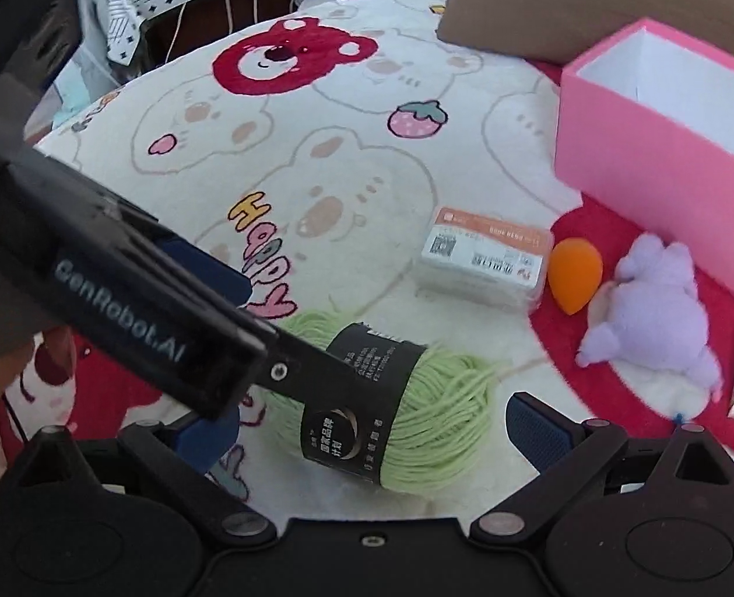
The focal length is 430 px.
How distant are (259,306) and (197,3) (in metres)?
1.055

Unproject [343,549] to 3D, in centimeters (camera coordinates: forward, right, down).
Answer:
(5.2, -0.3, 3.4)

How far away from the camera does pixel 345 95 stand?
0.474m

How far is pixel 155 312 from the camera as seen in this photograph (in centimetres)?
8.1

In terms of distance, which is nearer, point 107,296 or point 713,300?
point 107,296

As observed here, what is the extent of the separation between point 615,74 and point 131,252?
17.06 inches

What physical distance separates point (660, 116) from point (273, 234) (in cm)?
31.2

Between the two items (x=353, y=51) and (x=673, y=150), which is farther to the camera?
(x=353, y=51)

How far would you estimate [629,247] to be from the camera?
29.9 cm

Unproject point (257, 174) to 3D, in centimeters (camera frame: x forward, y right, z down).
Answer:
(40.7, -10.8, -12.2)

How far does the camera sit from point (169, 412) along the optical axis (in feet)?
0.871

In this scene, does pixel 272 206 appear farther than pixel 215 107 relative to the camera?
No

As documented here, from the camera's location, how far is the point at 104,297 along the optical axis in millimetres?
78

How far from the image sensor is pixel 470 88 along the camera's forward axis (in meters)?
0.455

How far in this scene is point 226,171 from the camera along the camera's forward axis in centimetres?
41.5

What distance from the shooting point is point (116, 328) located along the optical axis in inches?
3.11

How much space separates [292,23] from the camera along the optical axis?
2.034 feet

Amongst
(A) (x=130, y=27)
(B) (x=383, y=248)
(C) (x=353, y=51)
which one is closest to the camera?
(B) (x=383, y=248)

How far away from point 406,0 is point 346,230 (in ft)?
1.844

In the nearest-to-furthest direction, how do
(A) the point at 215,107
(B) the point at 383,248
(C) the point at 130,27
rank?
1. (B) the point at 383,248
2. (A) the point at 215,107
3. (C) the point at 130,27

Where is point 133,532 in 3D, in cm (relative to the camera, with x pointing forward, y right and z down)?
(4.9, -3.4, 3.3)

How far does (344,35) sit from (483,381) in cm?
58.3

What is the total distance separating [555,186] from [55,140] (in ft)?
2.275
